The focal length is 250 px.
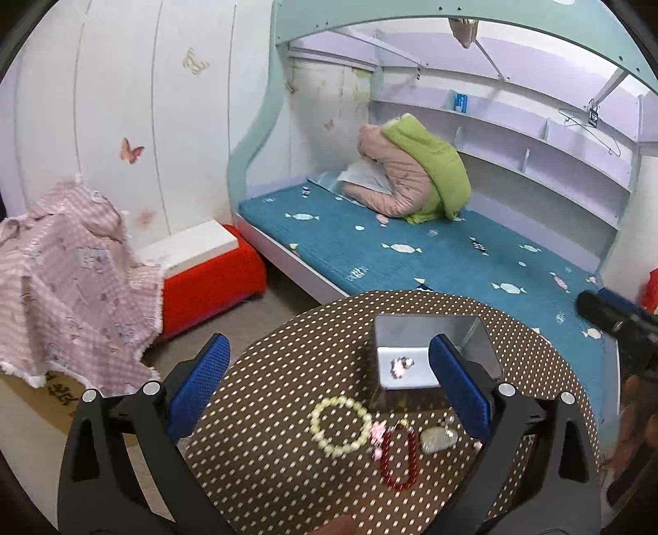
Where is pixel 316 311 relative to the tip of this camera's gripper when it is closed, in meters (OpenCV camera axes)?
(-0.018, 0.033, 0.236)

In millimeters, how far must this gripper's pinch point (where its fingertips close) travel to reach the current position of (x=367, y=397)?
178

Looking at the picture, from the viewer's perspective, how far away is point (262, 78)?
104.8 centimetres

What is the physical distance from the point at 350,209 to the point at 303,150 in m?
0.530

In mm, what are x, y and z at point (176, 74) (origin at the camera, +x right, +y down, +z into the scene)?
(-700, -876, 744)

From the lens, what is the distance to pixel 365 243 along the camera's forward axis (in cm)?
106.9

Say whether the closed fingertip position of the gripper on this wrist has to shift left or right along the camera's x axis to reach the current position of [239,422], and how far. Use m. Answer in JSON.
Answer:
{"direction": "left", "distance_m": 0.097}

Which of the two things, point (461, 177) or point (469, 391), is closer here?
point (469, 391)

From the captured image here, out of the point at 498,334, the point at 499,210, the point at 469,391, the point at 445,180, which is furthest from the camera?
the point at 499,210

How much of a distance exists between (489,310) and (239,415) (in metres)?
0.413

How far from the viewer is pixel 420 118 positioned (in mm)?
1433

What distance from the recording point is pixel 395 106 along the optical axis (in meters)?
1.517

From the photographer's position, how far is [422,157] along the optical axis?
1.131 meters

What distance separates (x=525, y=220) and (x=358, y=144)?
3.732 feet

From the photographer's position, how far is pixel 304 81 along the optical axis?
121.5cm

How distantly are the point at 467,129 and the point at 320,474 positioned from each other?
5.652ft

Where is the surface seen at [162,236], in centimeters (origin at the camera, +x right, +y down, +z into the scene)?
(-86.9, -15.1, 110.2)

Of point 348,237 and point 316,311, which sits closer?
point 316,311

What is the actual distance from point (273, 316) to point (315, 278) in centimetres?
43.2

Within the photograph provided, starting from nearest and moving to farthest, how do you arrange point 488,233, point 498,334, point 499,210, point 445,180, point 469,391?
point 469,391
point 498,334
point 445,180
point 488,233
point 499,210

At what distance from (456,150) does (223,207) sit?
141.9cm

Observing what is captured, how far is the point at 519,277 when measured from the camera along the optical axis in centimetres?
90.6

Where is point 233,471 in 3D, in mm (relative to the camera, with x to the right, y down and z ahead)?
(-95, 206, 174)

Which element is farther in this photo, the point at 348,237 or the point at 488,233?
the point at 488,233

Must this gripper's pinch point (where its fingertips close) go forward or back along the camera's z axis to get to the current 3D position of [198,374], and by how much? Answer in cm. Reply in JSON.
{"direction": "back", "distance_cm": 5.1}

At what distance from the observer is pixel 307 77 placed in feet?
3.963

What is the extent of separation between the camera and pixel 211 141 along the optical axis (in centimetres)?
106.7
